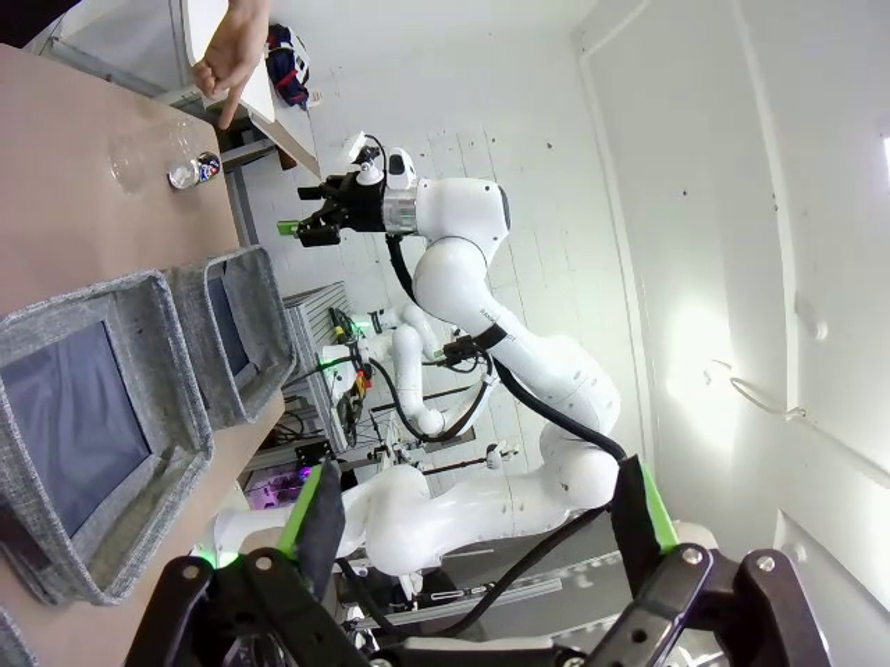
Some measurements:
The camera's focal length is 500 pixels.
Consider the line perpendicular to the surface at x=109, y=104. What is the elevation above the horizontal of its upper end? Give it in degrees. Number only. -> 90
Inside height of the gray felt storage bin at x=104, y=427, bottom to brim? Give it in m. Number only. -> 0.081
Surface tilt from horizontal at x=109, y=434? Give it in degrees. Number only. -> 3
